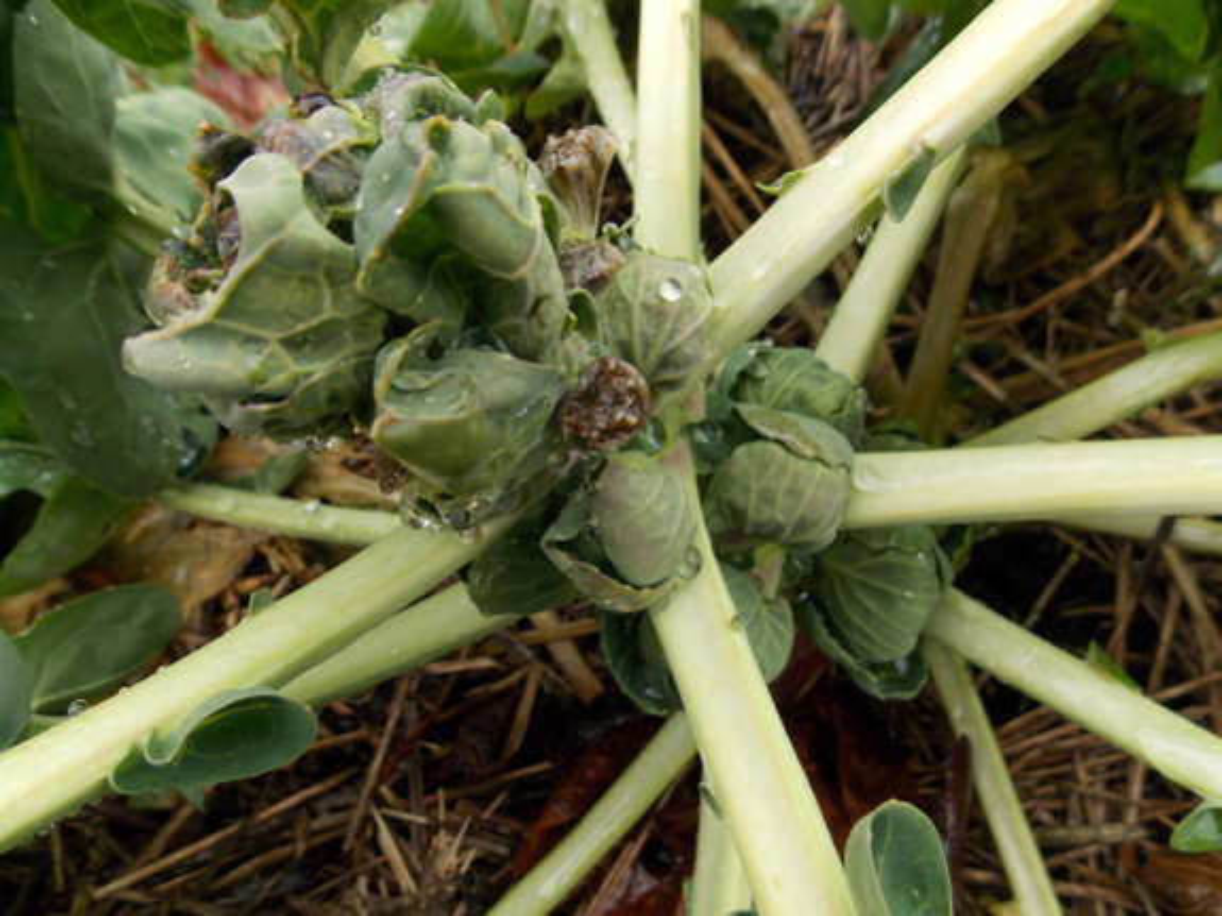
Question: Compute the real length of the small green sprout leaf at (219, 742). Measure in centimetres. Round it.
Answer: 4 centimetres.

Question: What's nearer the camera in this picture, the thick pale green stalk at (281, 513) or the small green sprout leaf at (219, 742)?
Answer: The small green sprout leaf is nearer.

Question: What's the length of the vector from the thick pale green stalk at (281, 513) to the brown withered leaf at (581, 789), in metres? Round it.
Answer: It comes to 0.12 metres.

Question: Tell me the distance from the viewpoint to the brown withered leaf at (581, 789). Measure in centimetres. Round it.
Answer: About 33 centimetres from the camera.

